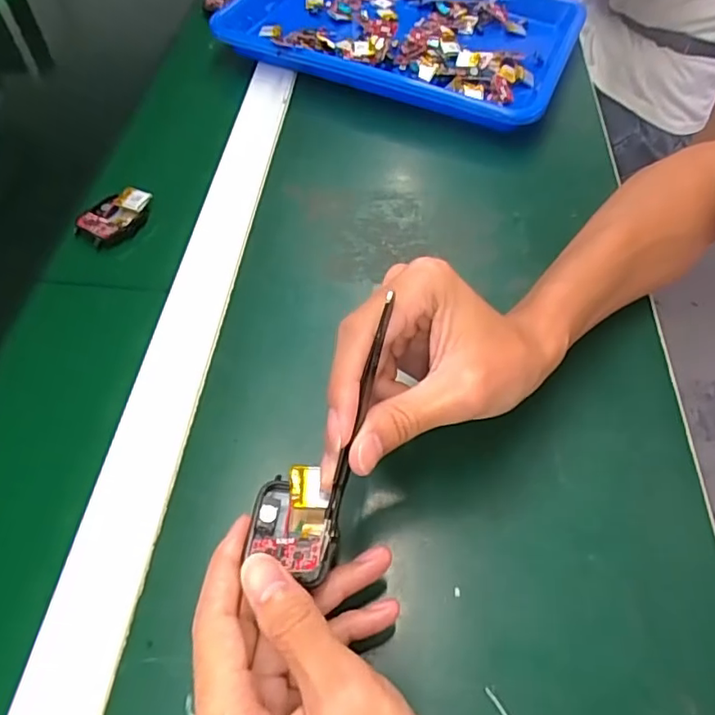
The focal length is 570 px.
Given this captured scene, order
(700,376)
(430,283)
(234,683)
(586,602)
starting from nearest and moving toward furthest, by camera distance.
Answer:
1. (234,683)
2. (430,283)
3. (586,602)
4. (700,376)

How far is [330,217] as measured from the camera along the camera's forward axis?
17.07 inches

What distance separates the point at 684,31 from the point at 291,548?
2.890ft

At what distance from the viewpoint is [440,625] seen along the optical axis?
282mm

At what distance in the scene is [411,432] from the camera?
0.253m

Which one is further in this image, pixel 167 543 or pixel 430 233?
pixel 430 233

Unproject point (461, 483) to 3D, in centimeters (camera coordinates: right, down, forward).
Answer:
(5.9, 7.0, 31.9)

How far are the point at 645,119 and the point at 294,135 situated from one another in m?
0.615

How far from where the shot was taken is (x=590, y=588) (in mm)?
291

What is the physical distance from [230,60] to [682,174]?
0.451 meters

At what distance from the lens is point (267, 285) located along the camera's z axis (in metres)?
0.398

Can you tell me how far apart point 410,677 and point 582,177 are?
413mm

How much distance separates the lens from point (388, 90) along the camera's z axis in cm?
50.5

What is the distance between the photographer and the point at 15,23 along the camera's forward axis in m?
1.976

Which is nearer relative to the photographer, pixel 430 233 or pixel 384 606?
pixel 384 606

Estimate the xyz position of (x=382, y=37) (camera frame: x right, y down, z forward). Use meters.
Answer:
(0.025, -0.318, 0.544)

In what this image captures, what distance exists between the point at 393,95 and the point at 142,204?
0.245m

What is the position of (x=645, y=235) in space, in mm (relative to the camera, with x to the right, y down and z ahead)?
(184, -79, 349)

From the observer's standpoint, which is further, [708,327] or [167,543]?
[708,327]

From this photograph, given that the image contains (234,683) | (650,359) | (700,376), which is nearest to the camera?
(234,683)

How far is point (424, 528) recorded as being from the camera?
0.304 m

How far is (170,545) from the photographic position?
304mm

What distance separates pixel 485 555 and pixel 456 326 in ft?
0.409
